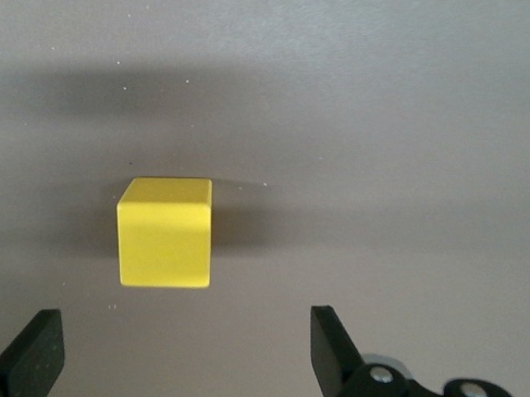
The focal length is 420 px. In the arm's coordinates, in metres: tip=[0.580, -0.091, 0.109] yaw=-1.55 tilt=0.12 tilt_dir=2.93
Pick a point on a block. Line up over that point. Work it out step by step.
Block: at (164, 212)
Going straight down, the gripper lands at: (196, 246)
Offset right in the picture ≈ -0.017 m
Offset up in the picture ≈ 0.019 m
Picture right, in the arm's axes = (cos(yaw), sin(yaw)) = (cos(-1.55), sin(-1.55)) = (0.021, -1.000)
Picture up, in the arm's axes = (-sin(yaw), cos(yaw)) = (1.000, 0.021)
Move = offset right × picture right + offset up × picture up = -0.017 × (0.021, -1.000) + 0.019 × (1.000, 0.021) = (0.019, 0.017) m
Target = tip + move = (0.580, -0.091) + (0.019, 0.017) = (0.599, -0.074) m
Length of the move = √(0.019² + 0.017²) = 0.025 m
Lined up already (within 0.02 m)? 0.025 ≥ 0.02, so no
